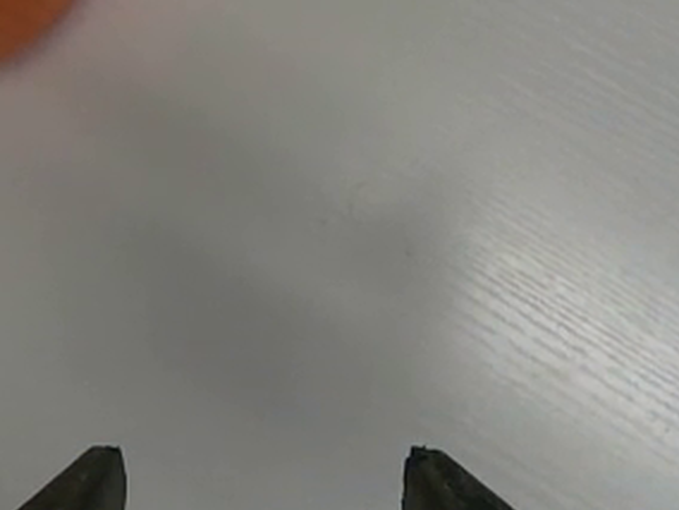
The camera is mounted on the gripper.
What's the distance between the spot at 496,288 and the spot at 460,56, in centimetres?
The distance is about 7.9 centimetres.
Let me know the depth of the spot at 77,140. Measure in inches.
The depth is 13.3 inches.
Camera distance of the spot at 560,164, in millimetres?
Somewhere near 326 millimetres.
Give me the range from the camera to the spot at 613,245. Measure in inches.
The depth is 12.8 inches.
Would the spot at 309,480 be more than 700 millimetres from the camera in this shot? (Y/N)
N
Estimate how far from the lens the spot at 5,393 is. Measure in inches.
13.5 inches from the camera.
